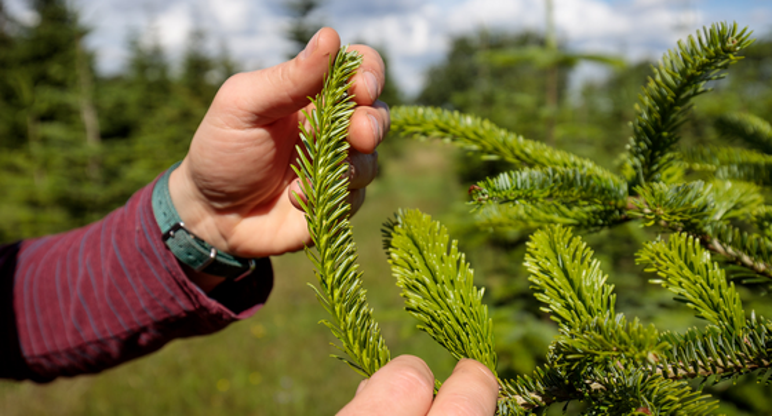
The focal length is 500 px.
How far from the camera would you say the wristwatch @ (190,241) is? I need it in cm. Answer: 23.8cm
